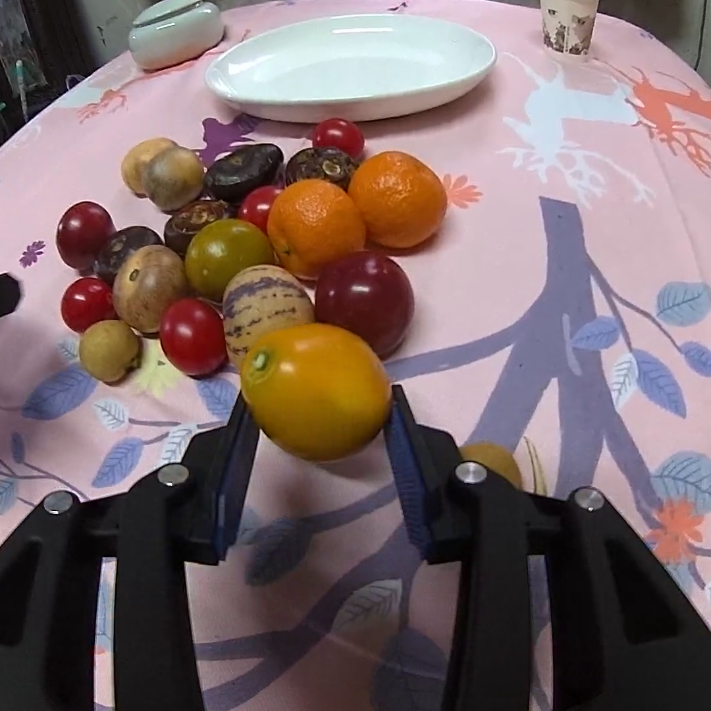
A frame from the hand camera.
In this image, the depth of the paper cup seen at (568, 9) is roughly 27.7 centimeters.
The yellow tomato seen at (316, 390) has a width of 3.6 centimeters.
Comparing how far the striped melon fruit seen at (264, 301) and the orange fruit seen at (400, 197) are from the camera, the farther is the orange fruit.
